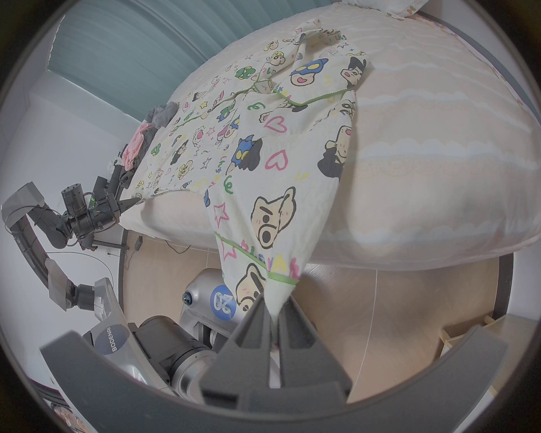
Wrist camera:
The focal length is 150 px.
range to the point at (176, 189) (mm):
239
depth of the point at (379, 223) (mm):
103
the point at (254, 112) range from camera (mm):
157
